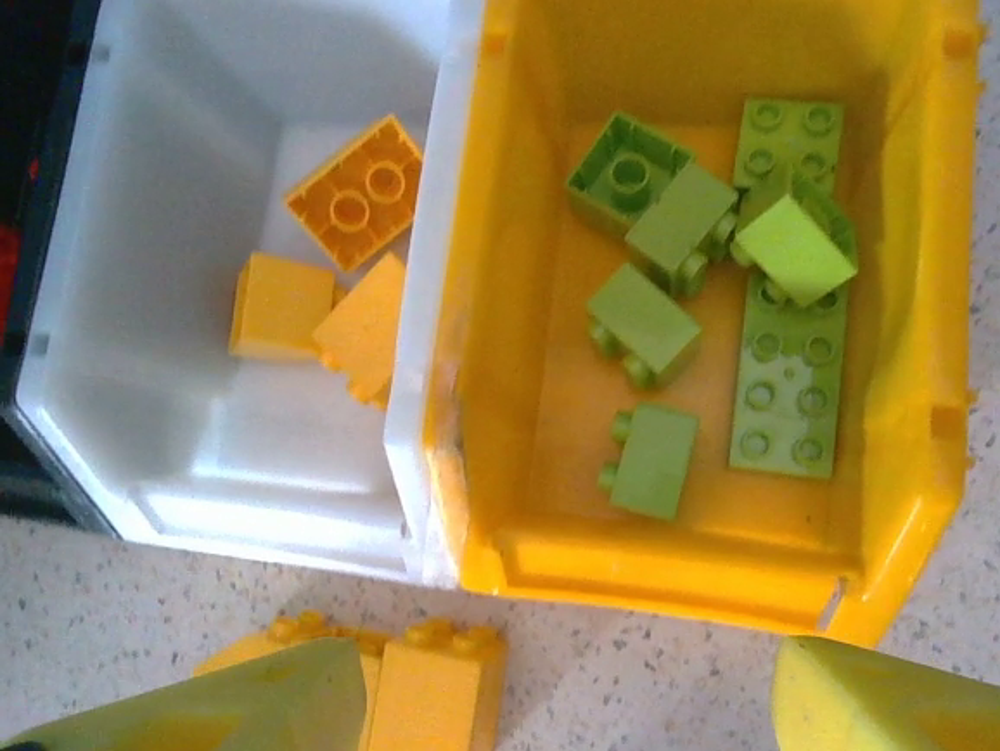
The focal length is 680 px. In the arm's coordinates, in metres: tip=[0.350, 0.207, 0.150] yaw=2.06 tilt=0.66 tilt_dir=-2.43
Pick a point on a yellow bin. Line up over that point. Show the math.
Yellow bin: at (476, 295)
Spot straight below the gripper: (626, 608)
Offset right in the picture ≈ -0.032 m
Offset up in the picture ≈ 0.078 m
Picture right, in the arm's axes = (cos(yaw), sin(yaw)) = (cos(2.06), sin(2.06)) = (-0.470, 0.883)
Picture up, in the arm's axes = (-sin(yaw), cos(yaw)) = (-0.883, -0.470)
Move = offset right × picture right + offset up × picture up = -0.032 × (-0.470, 0.883) + 0.078 × (-0.883, -0.470) = (-0.054, -0.065) m
New position = tip + move = (0.350, 0.207) + (-0.054, -0.065) = (0.296, 0.142) m
Length of the move = √((-0.054)² + (-0.065)²) = 0.085 m
Already lined up (within 0.02 m)? 0.085 ≥ 0.02, so no
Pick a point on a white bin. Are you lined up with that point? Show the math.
White bin: at (156, 191)
Spot straight below the gripper: (626, 608)
Offset right in the picture ≈ -0.143 m
Offset up in the picture ≈ 0.128 m
Picture right, in the arm's axes = (cos(yaw), sin(yaw)) = (cos(2.06), sin(2.06)) = (-0.470, 0.883)
Picture up, in the arm's axes = (-sin(yaw), cos(yaw)) = (-0.883, -0.470)
Move = offset right × picture right + offset up × picture up = -0.143 × (-0.470, 0.883) + 0.128 × (-0.883, -0.470) = (-0.046, -0.186) m
New position = tip + move = (0.350, 0.207) + (-0.046, -0.186) = (0.304, 0.021) m
Length of the move = √((-0.046)² + (-0.186)²) = 0.192 m
Lined up (within 0.02 m)? 0.192 ≥ 0.02, so no
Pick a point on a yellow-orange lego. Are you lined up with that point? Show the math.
Yellow-orange lego: at (429, 706)
Spot straight below the gripper: (626, 608)
Offset right in the picture ≈ -0.060 m
Offset up in the picture ≈ -0.030 m
Picture right, in the arm's axes = (cos(yaw), sin(yaw)) = (cos(2.06), sin(2.06)) = (-0.470, 0.883)
Picture up, in the arm's axes = (-sin(yaw), cos(yaw)) = (-0.883, -0.470)
Move = offset right × picture right + offset up × picture up = -0.060 × (-0.470, 0.883) + (-0.030) × (-0.883, -0.470) = (0.055, -0.039) m
New position = tip + move = (0.350, 0.207) + (0.055, -0.039) = (0.405, 0.168) m
Length of the move = √(0.055² + (-0.039)²) = 0.067 m
Lined up (within 0.02 m)? 0.067 ≥ 0.02, so no
